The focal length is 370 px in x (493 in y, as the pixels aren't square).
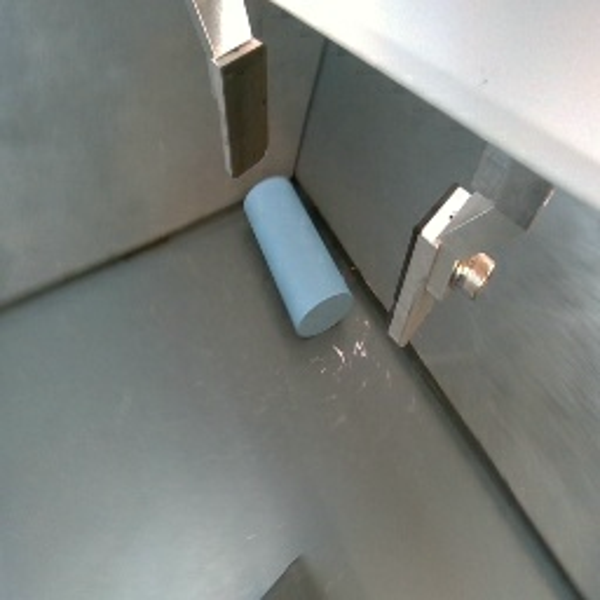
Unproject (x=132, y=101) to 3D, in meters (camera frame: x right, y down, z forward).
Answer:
(-0.118, -0.111, 0.269)

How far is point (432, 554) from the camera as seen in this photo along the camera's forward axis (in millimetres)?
197

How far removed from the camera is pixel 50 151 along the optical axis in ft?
0.825

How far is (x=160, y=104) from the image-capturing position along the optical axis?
0.276m

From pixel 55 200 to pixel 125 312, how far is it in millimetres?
77

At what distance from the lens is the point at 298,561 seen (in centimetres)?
15.9

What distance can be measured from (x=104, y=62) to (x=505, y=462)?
327mm

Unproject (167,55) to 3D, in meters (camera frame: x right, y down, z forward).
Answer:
(-0.095, -0.140, 0.275)

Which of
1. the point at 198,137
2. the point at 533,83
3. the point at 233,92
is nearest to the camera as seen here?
the point at 533,83

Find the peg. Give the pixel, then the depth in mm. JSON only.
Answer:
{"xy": [296, 254], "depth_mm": 256}

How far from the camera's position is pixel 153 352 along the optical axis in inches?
9.70

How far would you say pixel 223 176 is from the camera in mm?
302

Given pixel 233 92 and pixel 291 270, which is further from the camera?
pixel 291 270

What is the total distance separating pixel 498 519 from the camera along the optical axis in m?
0.207

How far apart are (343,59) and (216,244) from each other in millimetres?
161

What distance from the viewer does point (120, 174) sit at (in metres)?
0.270

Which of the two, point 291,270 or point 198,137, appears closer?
point 291,270

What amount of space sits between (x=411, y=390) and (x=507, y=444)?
0.059 metres
